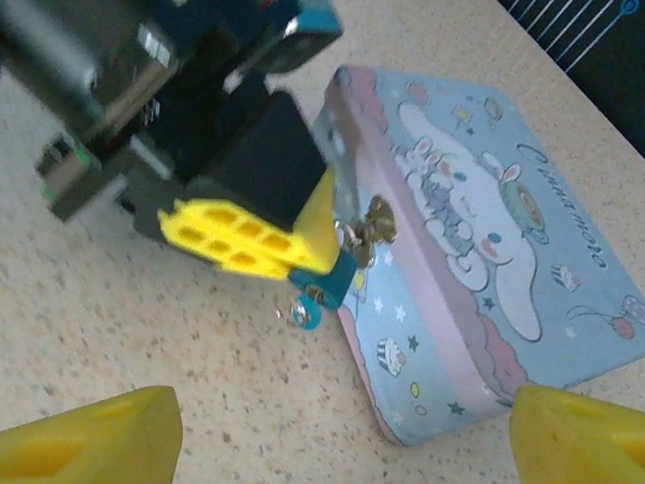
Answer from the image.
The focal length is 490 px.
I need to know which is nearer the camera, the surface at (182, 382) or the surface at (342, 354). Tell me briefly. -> That's the surface at (182, 382).
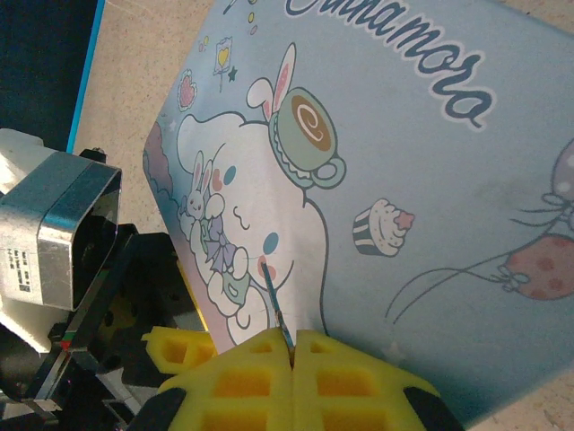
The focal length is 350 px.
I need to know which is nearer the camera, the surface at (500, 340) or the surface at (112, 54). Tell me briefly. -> That's the surface at (500, 340).
